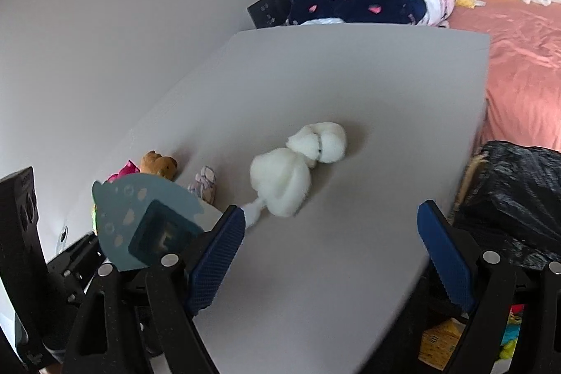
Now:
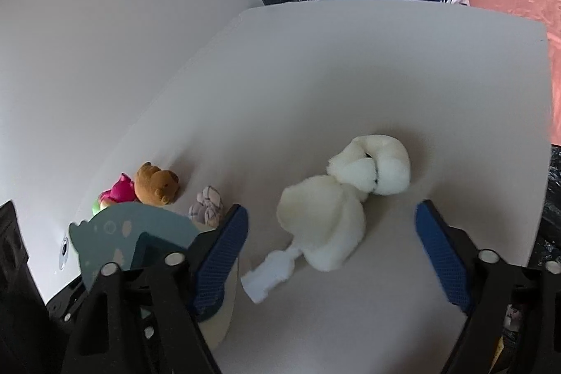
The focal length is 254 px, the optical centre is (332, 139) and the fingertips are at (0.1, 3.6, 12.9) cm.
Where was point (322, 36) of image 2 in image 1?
[299, 55]
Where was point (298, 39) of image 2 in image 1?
[279, 58]
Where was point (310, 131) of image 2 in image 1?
[281, 124]
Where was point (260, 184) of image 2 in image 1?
[243, 161]
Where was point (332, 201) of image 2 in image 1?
[287, 165]
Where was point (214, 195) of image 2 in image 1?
[209, 173]
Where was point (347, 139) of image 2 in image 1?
[304, 124]
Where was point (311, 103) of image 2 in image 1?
[284, 105]
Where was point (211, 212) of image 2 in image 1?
[206, 185]
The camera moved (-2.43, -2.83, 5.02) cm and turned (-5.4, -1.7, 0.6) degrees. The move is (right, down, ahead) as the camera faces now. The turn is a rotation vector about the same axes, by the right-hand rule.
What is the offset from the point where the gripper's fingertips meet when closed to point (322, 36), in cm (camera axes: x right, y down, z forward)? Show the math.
Match in image 1: (299, 55)
Lens distortion: too large to triangulate
Depth ≈ 25.3 cm
Right of the camera ≈ -1.0 cm
Down from the camera ≈ -10.9 cm
Offset = (right, down, depth) - fingertips = (-1.0, -10.9, 25.3) - (0.1, 3.6, 12.9) = (-1.1, -14.5, 12.4) cm
Between the fingers? no
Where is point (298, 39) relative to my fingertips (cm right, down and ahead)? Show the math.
Match in image 1: (279, 58)
Lens distortion: too large to triangulate
Depth ≈ 26.8 cm
Right of the camera ≈ -3.8 cm
Down from the camera ≈ -11.3 cm
Offset = (right, down, depth) - fingertips = (-3.8, -11.3, 26.8) - (0.1, 3.6, 12.9) = (-3.9, -14.9, 13.9) cm
Between the fingers? no
